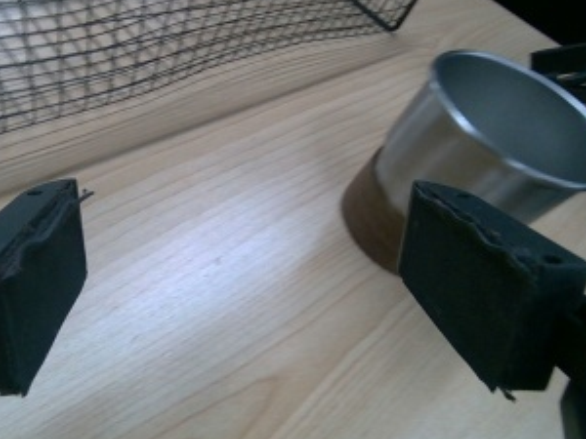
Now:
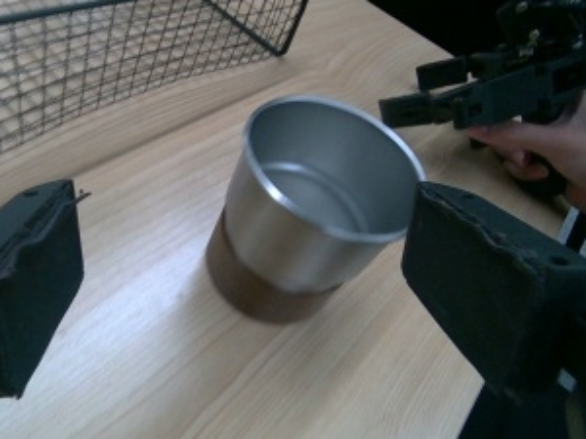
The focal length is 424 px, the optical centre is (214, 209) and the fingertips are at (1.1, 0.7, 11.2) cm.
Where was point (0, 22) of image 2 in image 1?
out of view
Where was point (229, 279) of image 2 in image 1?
[374, 229]
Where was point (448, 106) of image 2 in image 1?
[583, 87]
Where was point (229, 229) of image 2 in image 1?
[382, 176]
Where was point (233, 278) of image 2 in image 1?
[379, 227]
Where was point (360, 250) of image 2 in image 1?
[540, 194]
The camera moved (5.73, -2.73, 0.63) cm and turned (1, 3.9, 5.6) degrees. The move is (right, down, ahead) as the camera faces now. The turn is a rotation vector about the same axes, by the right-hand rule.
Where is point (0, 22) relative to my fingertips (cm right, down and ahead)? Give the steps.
Same point in image 1: out of view, so can't triangulate
Estimated depth ≈ 16.8 cm
Right of the camera ≈ -8.6 cm
Down from the camera ≈ -7.5 cm
From the fingertips = (right, down, depth) - fingertips = (-8.6, -7.5, 16.8) - (1.1, 0.7, 11.2) = (-9.7, -8.2, 5.6) cm
Between the fingers? no
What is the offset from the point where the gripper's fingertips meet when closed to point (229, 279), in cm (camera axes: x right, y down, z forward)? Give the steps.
Same point in image 1: (374, 229)
Lens distortion: small
With the camera's turn undone = (374, 229) rotated by (-1, -3.9, -5.6) degrees = (343, 222)
Disparity in x = 343 - 229 = 114 px
Pixels from centre = 343 - 214 = 129 px
Depth = (focal length · move right - pixels from centre · move ahead) / disparity = (424 · 5.73 - 129 · 0.63) / 114 = (2429.52 - 81.27) / 114 = 2348.25 / 114 = 20.6 cm
Right of the camera = (x - centre x) · depth / focal length = (229 - 214) · 20.6 / 424 = 0.7 cm
Down from the camera = (y - centre y) · depth / focal length = (279 - 209) · 20.6 / 424 = 3.4 cm
From the fingertips = (right, down, depth) - fingertips = (0.7, 3.4, 20.6) - (1.1, 0.7, 11.2) = (-0.4, 2.7, 9.4) cm
Between the fingers? no
